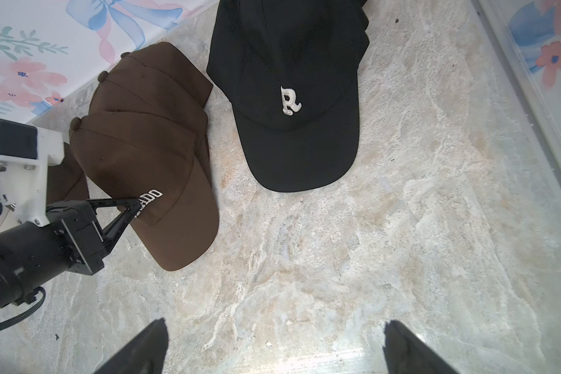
In the photo, does the black cap located at [288, 47] lie right or left of the brown cap located at [132, 150]?

right

To get to the brown cap located at [132, 150], does the black cap located at [288, 47] need to travel up or down in the frame?

down

i'm wondering: would 0.4 m forward leave the fingertips short of the brown cap located at [132, 150]?

no

